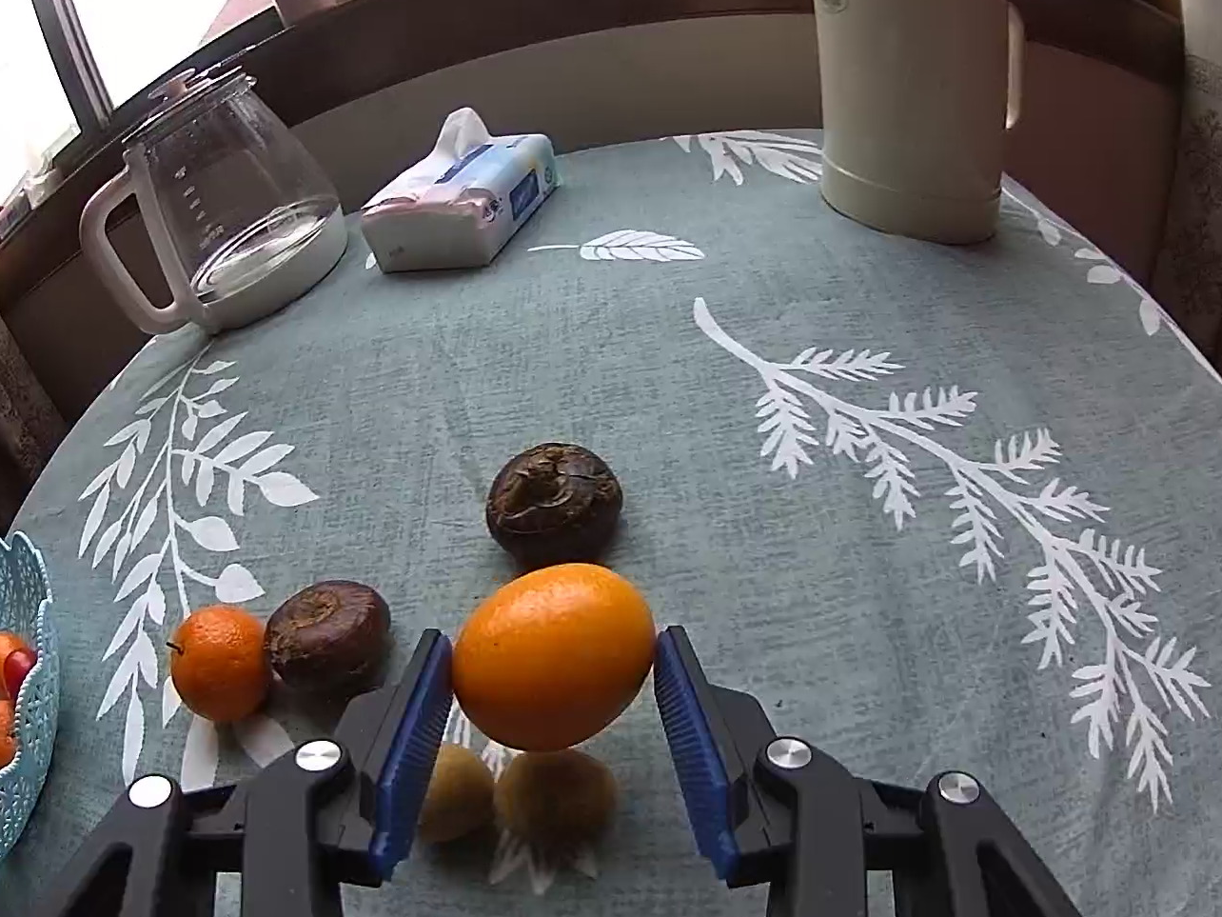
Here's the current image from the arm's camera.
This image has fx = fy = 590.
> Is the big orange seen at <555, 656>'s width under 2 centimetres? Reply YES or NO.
NO
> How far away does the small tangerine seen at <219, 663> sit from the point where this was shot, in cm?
16.0 centimetres
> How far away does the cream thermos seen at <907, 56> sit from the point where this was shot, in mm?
202 millimetres
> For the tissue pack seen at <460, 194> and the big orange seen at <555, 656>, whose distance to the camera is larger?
the tissue pack
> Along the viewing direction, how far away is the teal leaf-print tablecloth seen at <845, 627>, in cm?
14.8 centimetres
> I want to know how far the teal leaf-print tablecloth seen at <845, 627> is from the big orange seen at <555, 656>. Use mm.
91 millimetres
